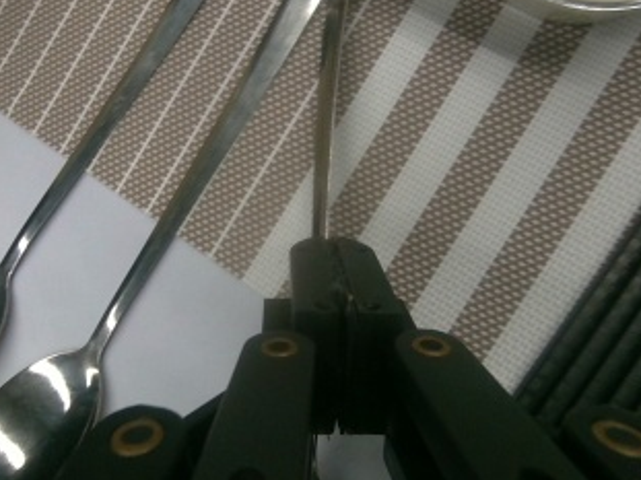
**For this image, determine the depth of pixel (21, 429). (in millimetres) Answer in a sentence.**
It's 124 mm away.

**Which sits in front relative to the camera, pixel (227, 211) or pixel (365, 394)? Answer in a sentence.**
Pixel (365, 394) is closer to the camera.

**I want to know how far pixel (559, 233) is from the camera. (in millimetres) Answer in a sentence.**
That's 123 mm.

